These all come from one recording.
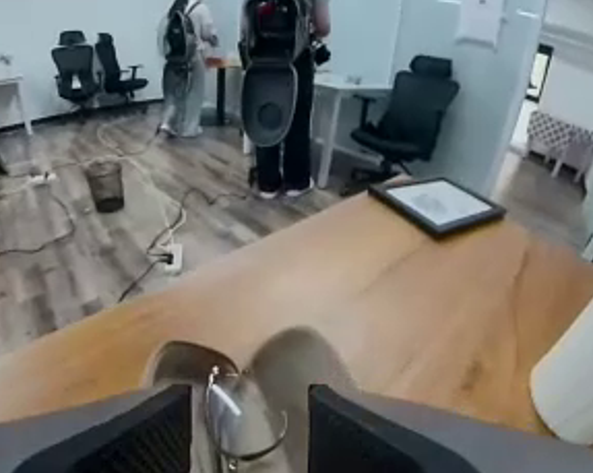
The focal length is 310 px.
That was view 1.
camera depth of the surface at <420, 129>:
2.24 metres.
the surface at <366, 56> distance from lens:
2.63 metres.
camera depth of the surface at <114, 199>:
1.76 metres.
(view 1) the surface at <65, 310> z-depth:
1.10 metres.
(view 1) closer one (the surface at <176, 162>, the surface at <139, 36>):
The surface at <176, 162>.
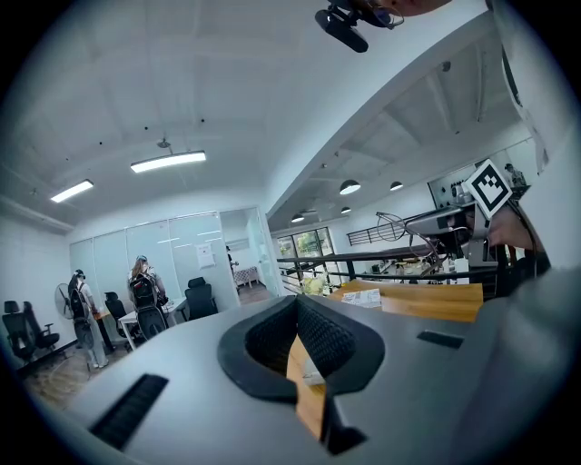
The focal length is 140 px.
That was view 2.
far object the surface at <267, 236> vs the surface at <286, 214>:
The surface at <286, 214>.
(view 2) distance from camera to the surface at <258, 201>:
3.28 metres.
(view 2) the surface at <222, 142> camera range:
2.37 metres.
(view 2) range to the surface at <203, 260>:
2.49 metres.
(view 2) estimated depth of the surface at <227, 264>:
2.69 metres.
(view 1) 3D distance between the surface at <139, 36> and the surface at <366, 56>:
3.34 metres.
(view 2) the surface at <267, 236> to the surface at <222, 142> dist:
2.31 metres.
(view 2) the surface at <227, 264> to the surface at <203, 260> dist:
0.50 metres.
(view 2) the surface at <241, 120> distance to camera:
2.08 metres.
